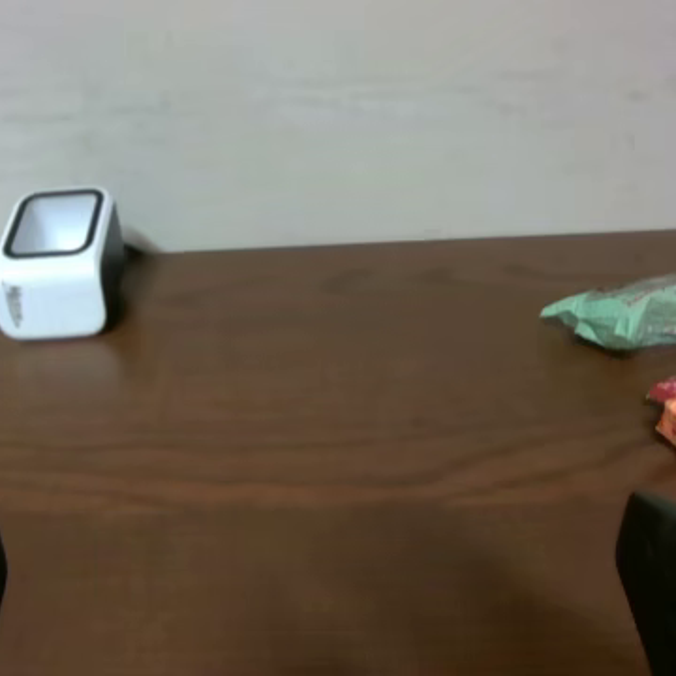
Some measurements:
**Question:** Still short of the green packet after the jaws advance 70 centimeters straight ahead?
a: Yes b: No
**Answer:** b

**Question:** Operator check: the green packet left or right of TCP?
a: right b: left
**Answer:** a

